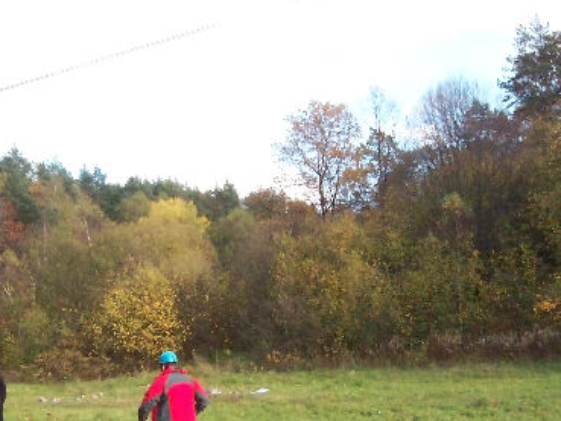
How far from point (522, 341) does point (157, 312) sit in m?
17.2

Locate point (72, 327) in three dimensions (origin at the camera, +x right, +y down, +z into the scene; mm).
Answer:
(-11064, 6192, 36814)

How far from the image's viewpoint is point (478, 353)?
1029 inches

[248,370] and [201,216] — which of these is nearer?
[248,370]

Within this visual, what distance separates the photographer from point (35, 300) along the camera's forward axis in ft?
130

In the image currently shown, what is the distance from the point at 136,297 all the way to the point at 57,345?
17.0ft

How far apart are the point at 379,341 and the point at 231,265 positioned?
381 inches

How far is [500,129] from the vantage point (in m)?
37.7

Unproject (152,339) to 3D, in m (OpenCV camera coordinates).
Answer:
(-6.28, 6.34, 34.33)

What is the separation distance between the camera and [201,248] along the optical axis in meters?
39.7

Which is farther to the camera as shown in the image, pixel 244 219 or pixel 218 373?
pixel 244 219

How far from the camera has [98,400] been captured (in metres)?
21.8

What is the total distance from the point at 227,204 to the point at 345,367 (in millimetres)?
31477

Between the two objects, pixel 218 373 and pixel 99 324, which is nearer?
pixel 218 373

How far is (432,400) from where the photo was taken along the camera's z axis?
53.2 ft

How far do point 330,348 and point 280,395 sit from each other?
1117cm

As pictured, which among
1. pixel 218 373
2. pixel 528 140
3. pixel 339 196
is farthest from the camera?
pixel 339 196

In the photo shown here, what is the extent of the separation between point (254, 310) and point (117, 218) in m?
26.7

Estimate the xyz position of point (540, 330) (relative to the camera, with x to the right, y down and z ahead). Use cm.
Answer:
(932, 443, 2668)

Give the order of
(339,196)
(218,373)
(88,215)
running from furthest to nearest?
(88,215)
(339,196)
(218,373)

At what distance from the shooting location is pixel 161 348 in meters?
33.1

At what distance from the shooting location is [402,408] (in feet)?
50.6

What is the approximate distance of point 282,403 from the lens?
58.1ft
